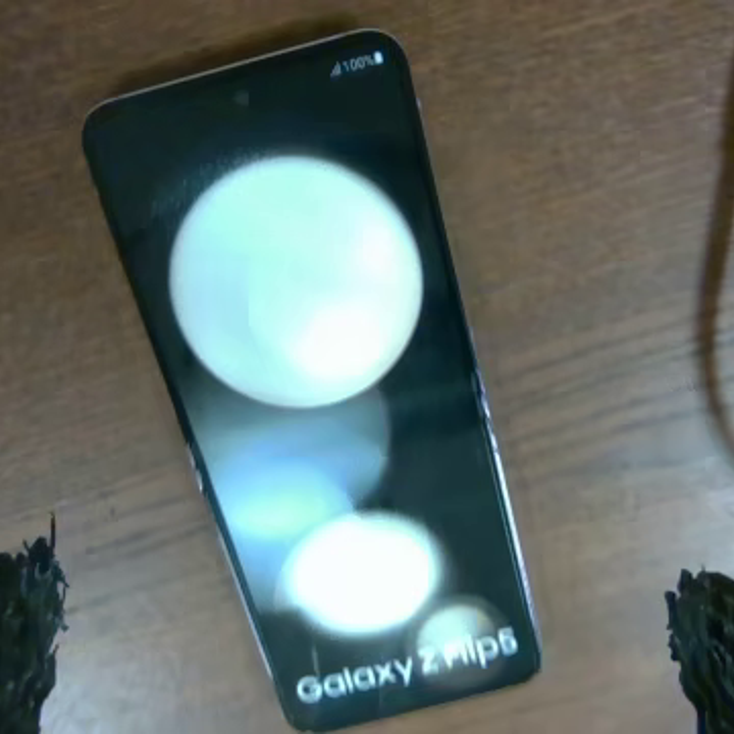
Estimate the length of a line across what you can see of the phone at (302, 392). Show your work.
Real span ≈ 7.0 cm
Endpoints: (182, 424), (472, 348)
Apparent span = √((472 − 182)² + (424 − 348)²) = 300 px
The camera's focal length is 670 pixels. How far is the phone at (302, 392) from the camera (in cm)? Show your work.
Depth = focal length × real span / apparent span = 670 × 7.0 / 300 = 15.6 cm
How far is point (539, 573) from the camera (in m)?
0.17
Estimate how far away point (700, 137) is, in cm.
15.0
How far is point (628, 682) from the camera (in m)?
0.18
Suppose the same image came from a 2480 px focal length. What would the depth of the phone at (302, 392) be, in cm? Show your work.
Depth = focal length × real span / apparent span = 2480 × 7.0 / 300 = 57.9 cm
